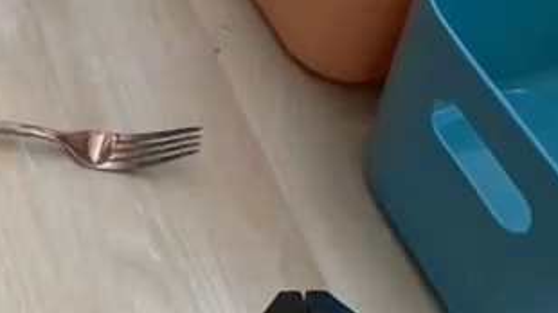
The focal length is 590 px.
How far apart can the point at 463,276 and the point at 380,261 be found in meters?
0.047

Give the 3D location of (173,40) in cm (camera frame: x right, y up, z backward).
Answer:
(-6.3, 6.8, -34.9)

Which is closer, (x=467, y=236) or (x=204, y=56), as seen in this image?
(x=467, y=236)

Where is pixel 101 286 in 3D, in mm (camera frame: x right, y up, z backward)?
(-80, -58, -253)

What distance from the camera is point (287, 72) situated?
355 mm

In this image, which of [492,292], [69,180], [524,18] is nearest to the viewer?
[492,292]

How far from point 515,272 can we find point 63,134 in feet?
0.714

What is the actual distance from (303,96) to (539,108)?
15.7 cm

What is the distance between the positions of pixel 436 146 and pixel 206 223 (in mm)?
113

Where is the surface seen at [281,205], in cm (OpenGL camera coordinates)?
(0.1, -2.6, -30.0)

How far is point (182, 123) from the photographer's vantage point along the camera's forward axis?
31.5cm

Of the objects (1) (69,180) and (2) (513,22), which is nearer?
(1) (69,180)

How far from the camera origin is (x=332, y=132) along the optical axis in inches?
13.23

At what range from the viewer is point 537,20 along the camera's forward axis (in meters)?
0.345

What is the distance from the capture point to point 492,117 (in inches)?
8.29

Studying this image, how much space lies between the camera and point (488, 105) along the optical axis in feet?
0.691

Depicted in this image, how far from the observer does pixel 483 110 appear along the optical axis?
0.213 metres

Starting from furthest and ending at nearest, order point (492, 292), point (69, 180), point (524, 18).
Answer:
point (524, 18)
point (69, 180)
point (492, 292)

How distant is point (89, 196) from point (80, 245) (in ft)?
0.086

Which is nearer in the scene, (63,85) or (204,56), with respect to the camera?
(63,85)

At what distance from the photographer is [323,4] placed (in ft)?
1.011

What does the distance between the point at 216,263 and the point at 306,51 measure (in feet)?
0.451

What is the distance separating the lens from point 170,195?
288 millimetres
